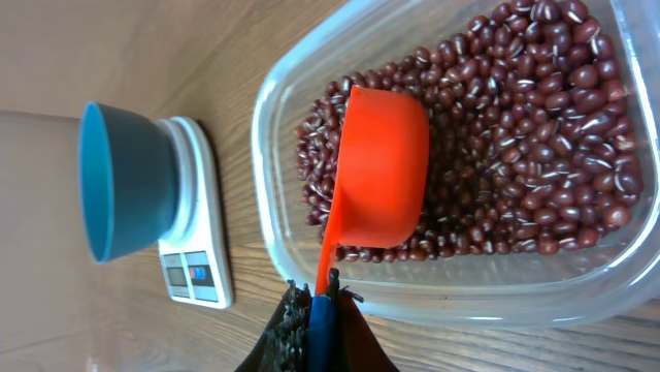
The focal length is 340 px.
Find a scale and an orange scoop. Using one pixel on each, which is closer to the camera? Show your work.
Scale: pixel (191, 244), depth ≈ 36.8 cm
Orange scoop: pixel (384, 150), depth ≈ 10.6 cm
Comparison: 10.6 < 36.8
Closer to the camera: orange scoop
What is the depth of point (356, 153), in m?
0.11
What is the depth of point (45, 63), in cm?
65.0
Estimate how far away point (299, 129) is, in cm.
17.6
